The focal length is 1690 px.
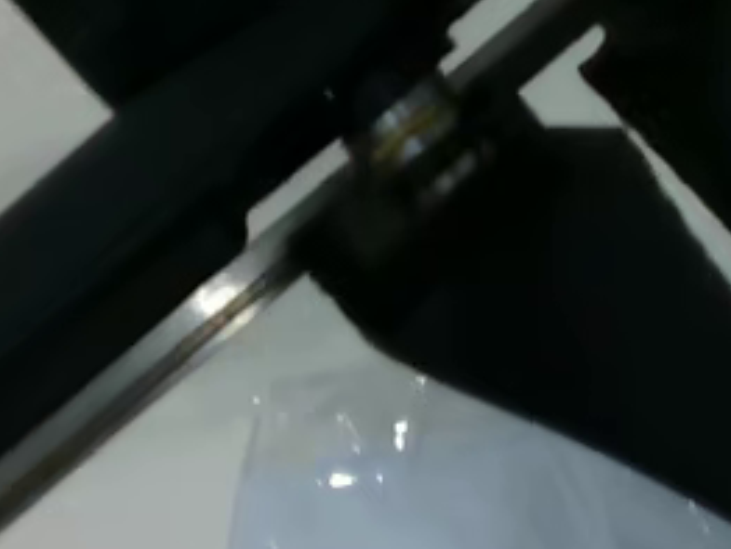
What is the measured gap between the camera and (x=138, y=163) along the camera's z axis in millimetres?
119

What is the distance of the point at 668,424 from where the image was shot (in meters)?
0.131

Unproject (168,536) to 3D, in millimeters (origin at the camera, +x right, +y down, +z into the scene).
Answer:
(-33, 44, 292)

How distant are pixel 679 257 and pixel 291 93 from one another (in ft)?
0.108

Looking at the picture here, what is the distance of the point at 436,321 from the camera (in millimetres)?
132

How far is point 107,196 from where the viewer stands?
0.388 ft

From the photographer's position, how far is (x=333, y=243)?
12.9 cm

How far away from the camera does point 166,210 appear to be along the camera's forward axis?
0.117 meters

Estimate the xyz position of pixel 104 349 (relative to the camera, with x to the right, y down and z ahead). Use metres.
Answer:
(-0.019, 0.005, 0.125)

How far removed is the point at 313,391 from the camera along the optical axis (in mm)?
298

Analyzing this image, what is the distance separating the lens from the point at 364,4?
0.118 meters

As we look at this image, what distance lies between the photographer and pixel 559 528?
0.268 metres

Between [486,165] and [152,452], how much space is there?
0.183 metres

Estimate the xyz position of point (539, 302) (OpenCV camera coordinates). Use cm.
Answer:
(1.3, 0.2, 13.0)
